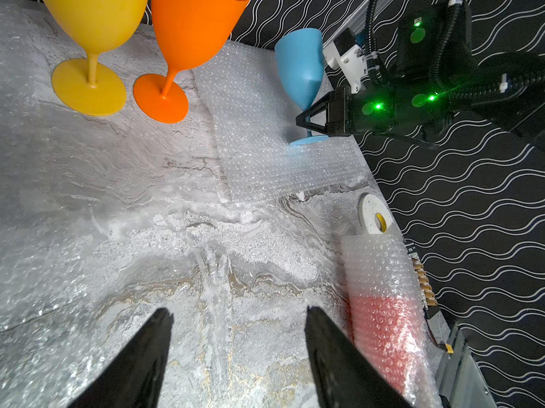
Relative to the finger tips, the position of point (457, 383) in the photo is lower.
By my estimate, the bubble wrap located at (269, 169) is 15.3 inches from the camera.
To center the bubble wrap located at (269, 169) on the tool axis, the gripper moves 1.9 inches to the right and 1.9 inches down.
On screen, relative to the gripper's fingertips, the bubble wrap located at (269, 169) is higher.
